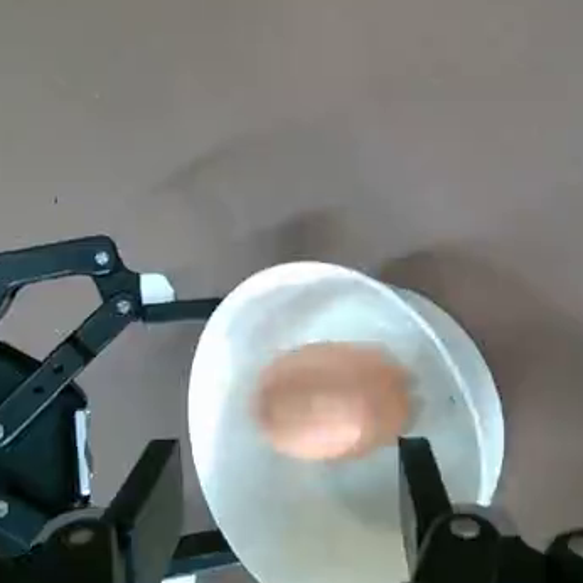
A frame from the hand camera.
Is the egg located at [327, 401] less than 9 cm from the gripper's fingertips? Write 1 for yes and 0 for no.

1

